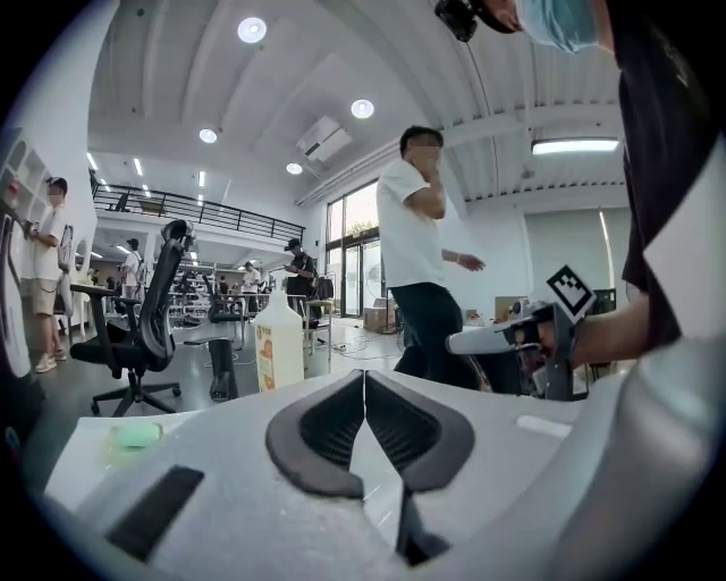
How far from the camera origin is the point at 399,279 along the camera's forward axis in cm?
66.6

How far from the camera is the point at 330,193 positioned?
5.97 metres

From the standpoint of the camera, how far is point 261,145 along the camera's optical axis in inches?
161.30

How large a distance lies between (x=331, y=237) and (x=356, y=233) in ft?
4.43

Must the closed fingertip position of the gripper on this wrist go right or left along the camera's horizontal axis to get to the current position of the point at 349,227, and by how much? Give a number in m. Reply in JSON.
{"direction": "left", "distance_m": 0.458}

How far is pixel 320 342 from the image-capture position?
256.2 centimetres

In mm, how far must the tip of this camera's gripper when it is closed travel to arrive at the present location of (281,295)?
290

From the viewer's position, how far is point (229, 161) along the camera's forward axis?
406.6 cm

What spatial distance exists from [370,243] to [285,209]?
12.669 feet

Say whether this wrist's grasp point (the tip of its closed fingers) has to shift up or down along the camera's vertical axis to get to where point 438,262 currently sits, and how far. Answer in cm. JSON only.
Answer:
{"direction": "up", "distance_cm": 14.9}

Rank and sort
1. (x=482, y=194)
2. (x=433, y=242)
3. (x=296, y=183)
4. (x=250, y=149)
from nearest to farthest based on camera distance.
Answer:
1. (x=433, y=242)
2. (x=482, y=194)
3. (x=250, y=149)
4. (x=296, y=183)

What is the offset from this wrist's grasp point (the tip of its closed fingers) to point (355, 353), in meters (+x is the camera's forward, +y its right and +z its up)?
(2.038, -0.106, -0.827)

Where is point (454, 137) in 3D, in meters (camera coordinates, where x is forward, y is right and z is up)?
(1.417, 1.015, 1.656)

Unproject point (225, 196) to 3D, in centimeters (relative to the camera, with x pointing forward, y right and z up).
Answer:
(436.2, -454.2, 294.8)

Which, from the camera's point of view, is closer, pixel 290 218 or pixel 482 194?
pixel 482 194

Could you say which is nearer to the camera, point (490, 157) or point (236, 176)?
point (490, 157)

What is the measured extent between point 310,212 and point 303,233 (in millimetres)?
909

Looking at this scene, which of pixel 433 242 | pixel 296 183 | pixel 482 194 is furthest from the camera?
pixel 296 183

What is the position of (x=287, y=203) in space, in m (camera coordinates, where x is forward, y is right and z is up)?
(6.128, -3.009, 3.295)

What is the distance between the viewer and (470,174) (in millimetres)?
2192

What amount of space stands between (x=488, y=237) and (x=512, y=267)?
0.73 meters

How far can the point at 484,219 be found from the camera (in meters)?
2.89

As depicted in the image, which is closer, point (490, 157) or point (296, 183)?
point (490, 157)

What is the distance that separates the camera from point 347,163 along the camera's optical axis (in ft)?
15.85

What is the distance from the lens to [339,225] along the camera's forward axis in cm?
602.0

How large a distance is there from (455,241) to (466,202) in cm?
89.2

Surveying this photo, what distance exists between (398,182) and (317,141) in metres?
5.22
